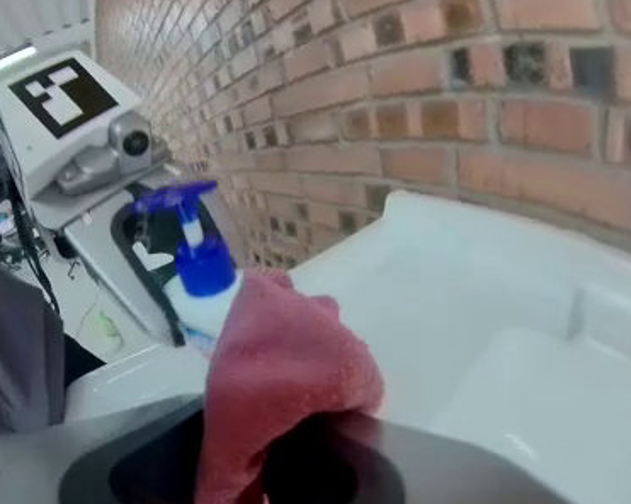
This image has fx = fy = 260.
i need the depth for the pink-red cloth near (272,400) 0.069 m.
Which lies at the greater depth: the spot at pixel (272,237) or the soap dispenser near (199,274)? The spot at pixel (272,237).
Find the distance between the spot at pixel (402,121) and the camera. 0.368 m.
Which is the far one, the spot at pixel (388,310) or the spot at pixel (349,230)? The spot at pixel (349,230).
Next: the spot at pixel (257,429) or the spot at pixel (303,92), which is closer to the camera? The spot at pixel (257,429).
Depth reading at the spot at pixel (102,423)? 0.049 m.
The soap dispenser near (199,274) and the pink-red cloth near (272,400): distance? 0.067 m.
